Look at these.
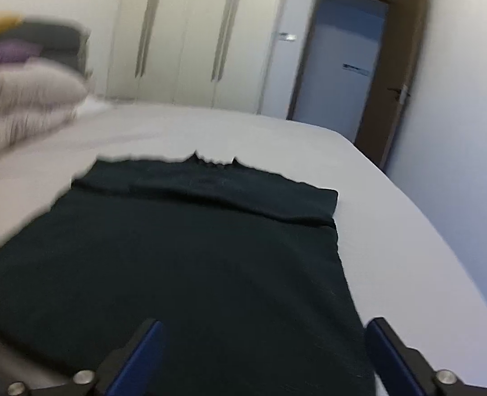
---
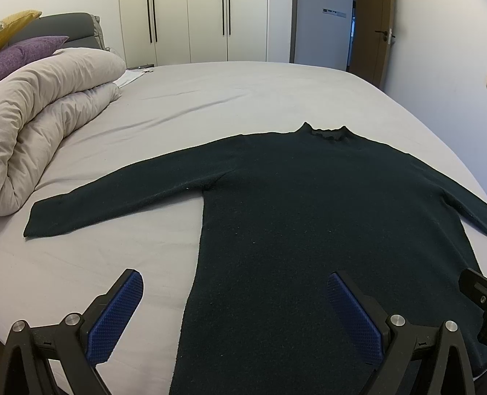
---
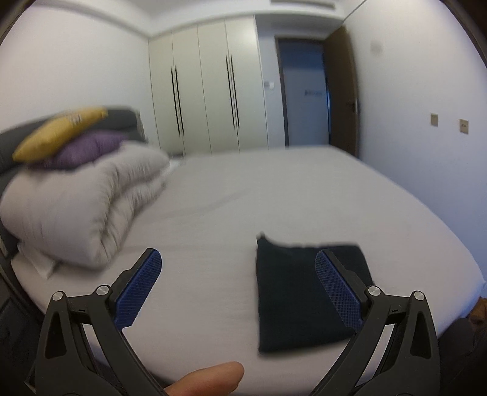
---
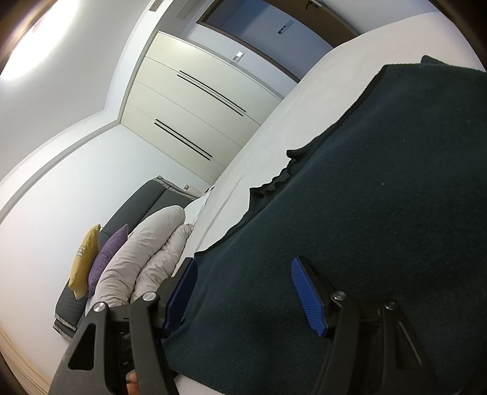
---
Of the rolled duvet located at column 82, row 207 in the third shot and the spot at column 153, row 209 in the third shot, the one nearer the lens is the rolled duvet located at column 82, row 207 in the third shot.
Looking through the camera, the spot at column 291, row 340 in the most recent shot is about 9.0 centimeters away.
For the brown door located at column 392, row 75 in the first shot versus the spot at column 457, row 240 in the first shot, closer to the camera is the spot at column 457, row 240 in the first shot.
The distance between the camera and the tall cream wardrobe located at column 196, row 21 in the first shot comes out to 219.7 centimeters.
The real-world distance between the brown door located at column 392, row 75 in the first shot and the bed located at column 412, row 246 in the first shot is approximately 236.0 centimeters.
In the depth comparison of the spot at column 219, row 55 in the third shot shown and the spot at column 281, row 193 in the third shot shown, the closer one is the spot at column 281, row 193 in the third shot shown.
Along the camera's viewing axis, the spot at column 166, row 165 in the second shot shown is 42.3 centimeters out.
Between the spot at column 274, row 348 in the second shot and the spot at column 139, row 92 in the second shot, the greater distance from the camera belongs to the spot at column 139, row 92 in the second shot.
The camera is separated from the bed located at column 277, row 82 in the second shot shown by 93.3 centimeters.
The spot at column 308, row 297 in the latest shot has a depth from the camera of 8.3 centimeters.
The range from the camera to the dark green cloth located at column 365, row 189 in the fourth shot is 10.9 centimeters.
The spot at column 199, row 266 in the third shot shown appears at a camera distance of 48.1 centimeters.
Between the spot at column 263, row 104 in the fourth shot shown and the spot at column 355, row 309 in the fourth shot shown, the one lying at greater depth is the spot at column 263, row 104 in the fourth shot shown.
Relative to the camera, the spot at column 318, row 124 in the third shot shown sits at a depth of 353.6 centimeters.
